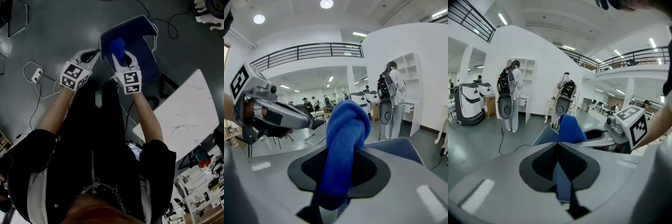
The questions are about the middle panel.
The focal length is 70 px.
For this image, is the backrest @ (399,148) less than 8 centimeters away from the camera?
No

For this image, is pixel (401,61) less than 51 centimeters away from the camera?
No

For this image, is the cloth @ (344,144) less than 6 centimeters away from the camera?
No

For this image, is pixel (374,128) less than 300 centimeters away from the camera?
Yes

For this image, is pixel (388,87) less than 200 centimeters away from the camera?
Yes

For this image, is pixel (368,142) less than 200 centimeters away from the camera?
Yes

